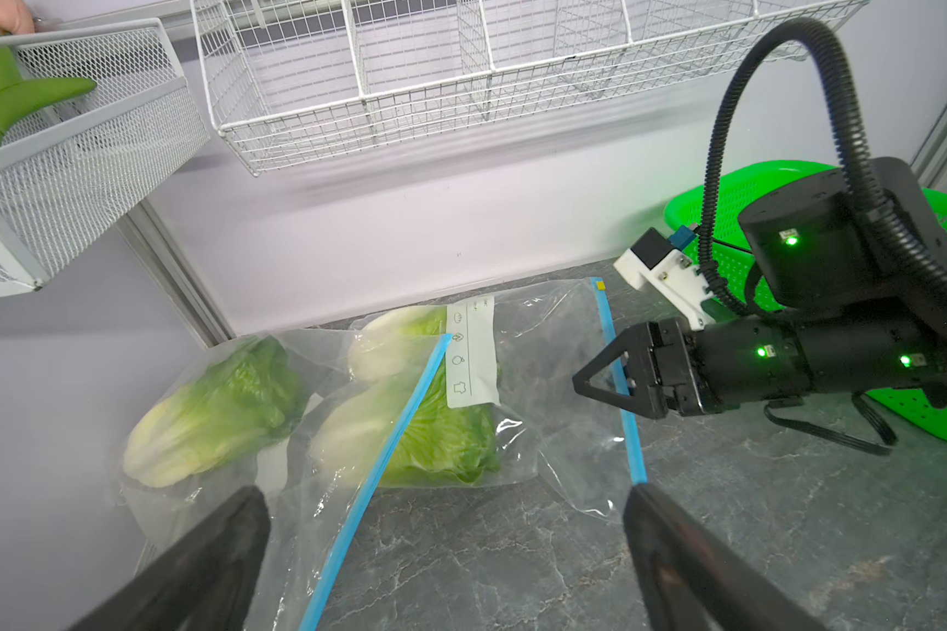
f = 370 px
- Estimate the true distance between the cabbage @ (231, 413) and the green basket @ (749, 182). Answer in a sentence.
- That's roughly 730 mm.
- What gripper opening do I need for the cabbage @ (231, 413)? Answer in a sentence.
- I'd estimate 91 mm.
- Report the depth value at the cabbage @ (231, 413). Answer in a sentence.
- I'd say 378 mm.
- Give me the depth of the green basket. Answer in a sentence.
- It's about 533 mm away.
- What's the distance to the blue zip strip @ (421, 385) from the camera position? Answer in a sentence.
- The depth is 331 mm.
